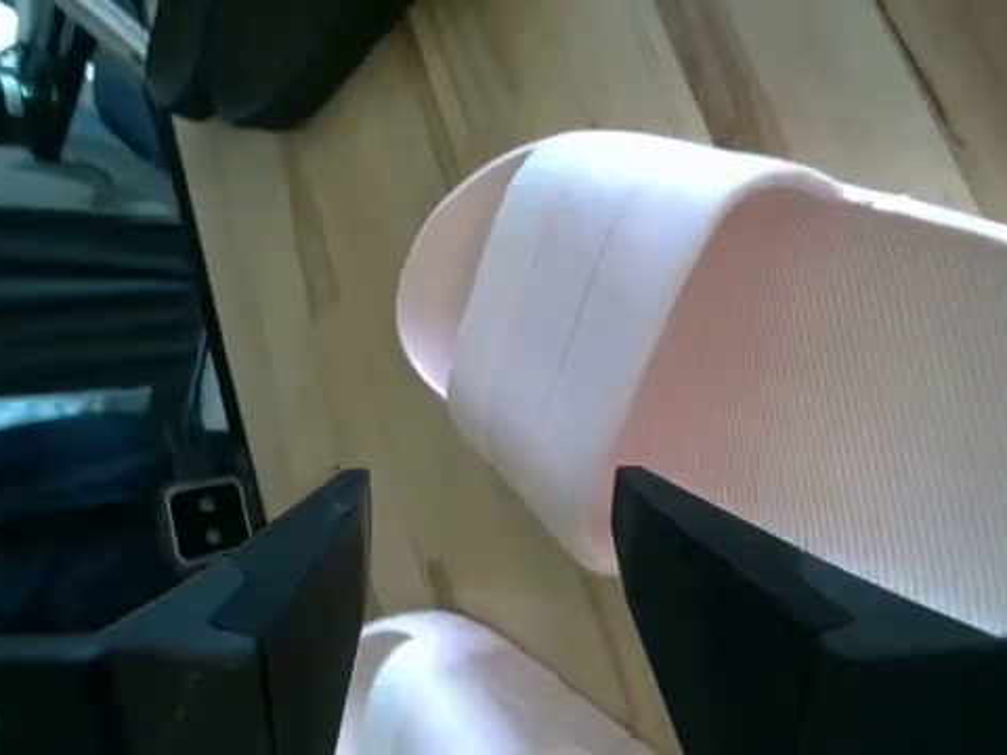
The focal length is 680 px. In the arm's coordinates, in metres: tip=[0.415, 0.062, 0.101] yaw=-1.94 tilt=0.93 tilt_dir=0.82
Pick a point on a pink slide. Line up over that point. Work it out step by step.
Pink slide: pixel (724, 321)
Going straight down, the gripper lands at: (746, 448)
Error right in the image ≈ -0.002 m
Error up in the image ≈ 0.030 m
Image right, in the arm's axes = (cos(yaw), sin(yaw)) = (cos(-1.94), sin(-1.94)) = (-0.361, -0.933)
Image up, in the arm's axes = (-sin(yaw), cos(yaw)) = (0.933, -0.361)
Move = error right × image right + error up × image up = -0.002 × (-0.361, -0.933) + 0.030 × (0.933, -0.361) = (0.029, -0.009) m
Target = tip + move = (0.415, 0.062) + (0.029, -0.009) = (0.444, 0.053) m
Length of the move = √(0.029² + (-0.009)²) = 0.030 m
Lined up before the move (within 0.02 m)? 0.030 ≥ 0.02, so no
